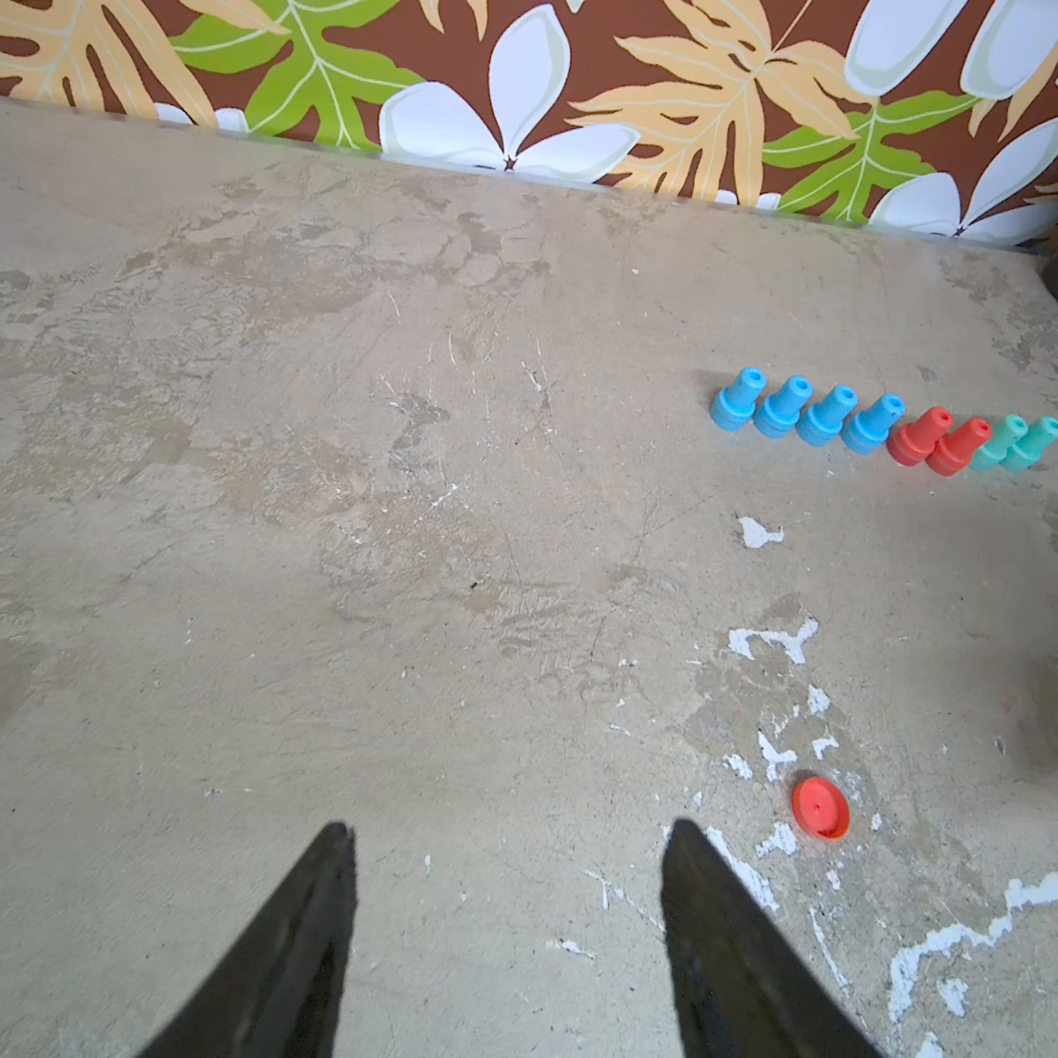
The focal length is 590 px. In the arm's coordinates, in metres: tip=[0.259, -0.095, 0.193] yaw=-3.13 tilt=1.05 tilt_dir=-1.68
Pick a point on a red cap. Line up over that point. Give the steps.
Red cap: pixel (913, 438)
Going straight down, the gripper lands at: (426, 901)
Offset right in the image ≈ 0.319 m
Offset up in the image ≈ 0.259 m
Image right, in the arm's axes = (cos(yaw), sin(yaw)) = (cos(-3.13), sin(-3.13)) = (-1.000, -0.012)
Image up, in the arm's axes = (-sin(yaw), cos(yaw)) = (0.012, -1.000)
Move = offset right * image right + offset up * image up = 0.319 * (-1.000, -0.012) + 0.259 * (0.012, -1.000) = (-0.316, -0.263) m
New position = tip + move = (0.259, -0.095) + (-0.316, -0.263) = (-0.057, -0.358) m
Distance to move = sqrt((-0.316)^2 + (-0.263)^2) = 0.411 m
Lined up to begin with (within 0.02 m)? 0.411 >= 0.02, so no
